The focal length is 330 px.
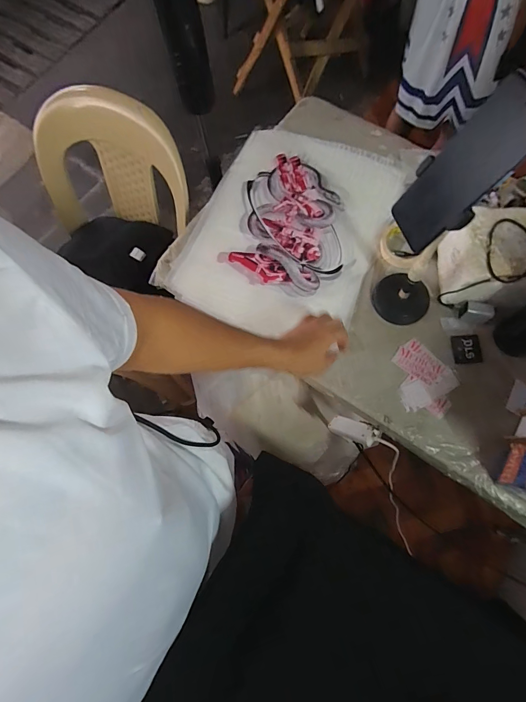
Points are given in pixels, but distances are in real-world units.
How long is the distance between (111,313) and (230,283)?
432mm

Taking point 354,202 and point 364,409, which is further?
point 354,202

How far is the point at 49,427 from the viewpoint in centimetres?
15.2

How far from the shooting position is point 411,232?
0.414 m

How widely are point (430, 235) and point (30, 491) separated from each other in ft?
1.446

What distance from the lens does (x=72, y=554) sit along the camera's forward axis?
15.0 centimetres

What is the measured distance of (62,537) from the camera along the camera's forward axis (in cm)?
14.7

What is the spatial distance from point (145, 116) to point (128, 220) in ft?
1.005

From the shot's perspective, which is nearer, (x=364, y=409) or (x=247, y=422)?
(x=364, y=409)

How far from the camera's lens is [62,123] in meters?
0.898

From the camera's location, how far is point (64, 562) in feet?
0.481

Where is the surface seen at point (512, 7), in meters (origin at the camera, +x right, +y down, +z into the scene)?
(0.618, -0.836, 0.847)

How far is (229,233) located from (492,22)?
0.881 m

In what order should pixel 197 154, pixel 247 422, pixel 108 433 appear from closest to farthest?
pixel 108 433, pixel 247 422, pixel 197 154

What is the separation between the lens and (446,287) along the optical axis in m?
0.610

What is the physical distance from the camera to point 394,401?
1.927ft

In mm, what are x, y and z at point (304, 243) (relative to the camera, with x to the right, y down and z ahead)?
(94, -222, 718)

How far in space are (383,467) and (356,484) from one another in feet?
0.769

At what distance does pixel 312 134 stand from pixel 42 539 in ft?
3.064

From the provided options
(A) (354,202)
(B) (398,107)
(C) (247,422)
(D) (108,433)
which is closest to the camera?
(D) (108,433)

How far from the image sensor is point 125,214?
1027 mm

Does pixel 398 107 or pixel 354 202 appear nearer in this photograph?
pixel 354 202

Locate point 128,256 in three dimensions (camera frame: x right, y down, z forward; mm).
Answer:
(-342, -238, 906)
